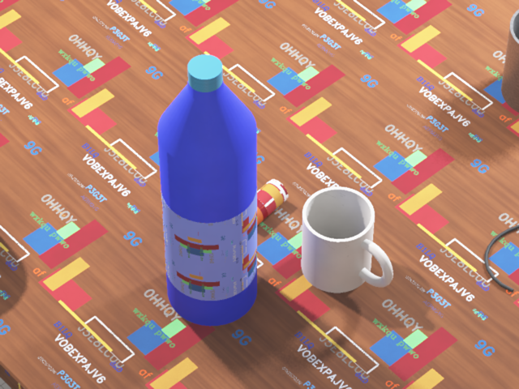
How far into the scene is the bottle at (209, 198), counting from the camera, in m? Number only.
1.68

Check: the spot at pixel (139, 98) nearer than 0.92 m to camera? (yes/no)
No.

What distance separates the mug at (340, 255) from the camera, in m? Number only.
1.81

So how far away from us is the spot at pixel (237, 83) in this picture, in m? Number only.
2.04

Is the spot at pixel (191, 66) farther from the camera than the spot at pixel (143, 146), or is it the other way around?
spot at pixel (143, 146)

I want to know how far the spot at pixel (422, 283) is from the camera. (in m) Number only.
1.86

